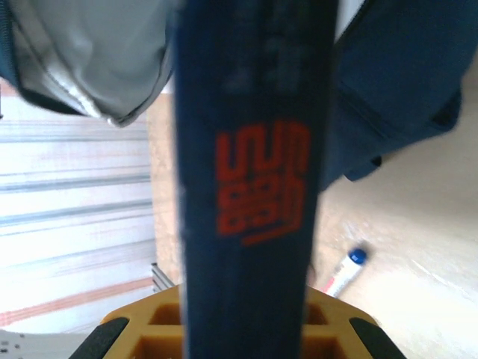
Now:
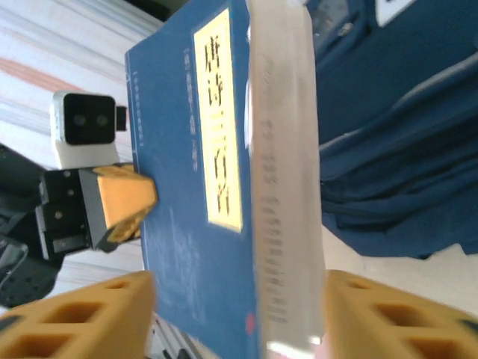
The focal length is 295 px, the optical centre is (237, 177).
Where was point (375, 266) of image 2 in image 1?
hidden
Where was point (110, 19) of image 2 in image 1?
out of view
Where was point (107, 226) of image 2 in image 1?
out of view
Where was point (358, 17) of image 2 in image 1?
out of view
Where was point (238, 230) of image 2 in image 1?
out of view
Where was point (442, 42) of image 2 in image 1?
out of view
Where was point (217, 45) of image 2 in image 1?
out of view
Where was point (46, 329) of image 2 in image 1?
on the gripper
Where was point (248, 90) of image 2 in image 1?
out of view
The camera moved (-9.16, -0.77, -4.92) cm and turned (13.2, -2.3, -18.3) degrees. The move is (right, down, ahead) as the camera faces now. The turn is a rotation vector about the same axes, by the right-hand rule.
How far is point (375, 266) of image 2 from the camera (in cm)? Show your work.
Match in image 1: hidden, so can't triangulate
Estimated depth ≈ 31.9 cm
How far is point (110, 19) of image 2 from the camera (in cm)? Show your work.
Match in image 1: out of view, so can't triangulate
Estimated depth ≈ 73.8 cm
